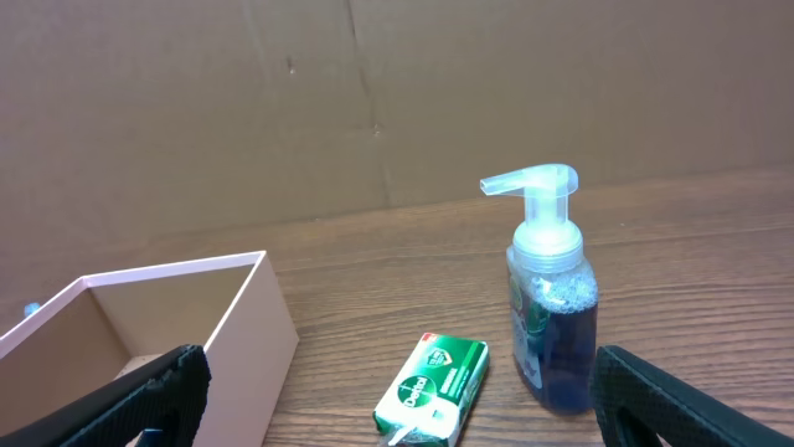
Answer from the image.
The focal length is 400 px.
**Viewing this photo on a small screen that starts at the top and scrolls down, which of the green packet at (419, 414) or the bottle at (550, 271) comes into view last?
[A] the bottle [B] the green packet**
B

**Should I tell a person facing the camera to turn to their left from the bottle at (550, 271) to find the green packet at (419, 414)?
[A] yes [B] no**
B

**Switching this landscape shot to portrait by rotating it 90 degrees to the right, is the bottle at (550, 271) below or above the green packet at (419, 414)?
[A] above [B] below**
B

